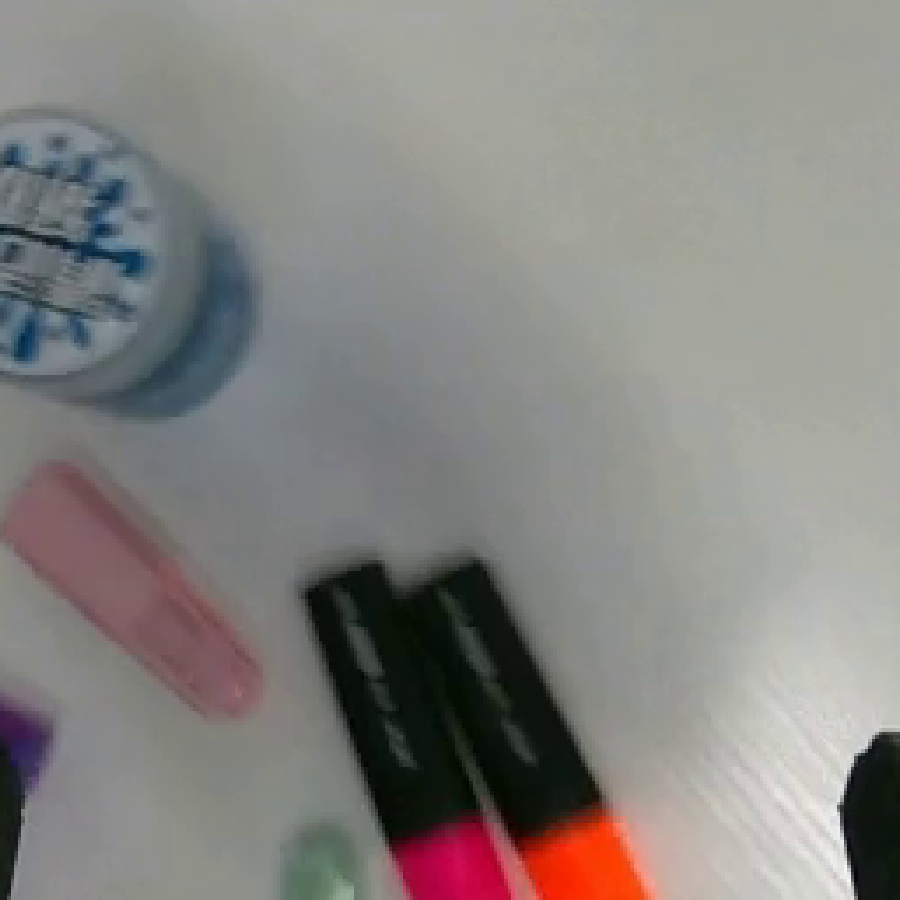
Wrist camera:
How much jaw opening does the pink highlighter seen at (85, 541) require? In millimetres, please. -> 26 millimetres
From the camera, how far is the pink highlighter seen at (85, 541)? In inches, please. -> 14.3 inches
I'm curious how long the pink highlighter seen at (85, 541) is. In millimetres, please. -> 84 millimetres
